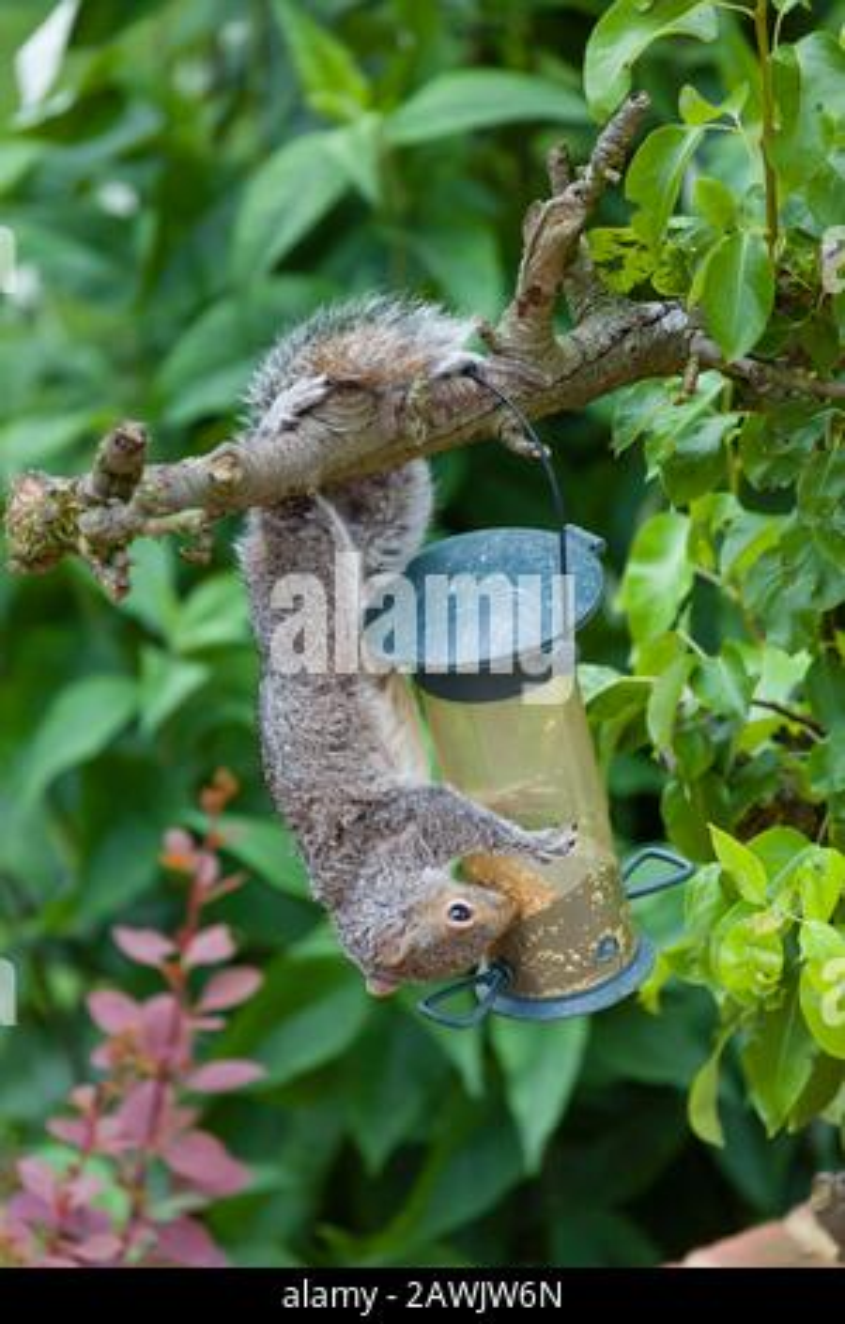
What depth would a depth sensor at the camera report for the blue-grey feeder dome? Round it.
5 feet
How far from the camera would you say the grey squirrel is? Round it.
5 feet
What's the camera's distance to point (122, 502)? Round it.
5 feet
Quick one: depth of the hanging seed feeder at (528, 764)? Round it.
5 feet
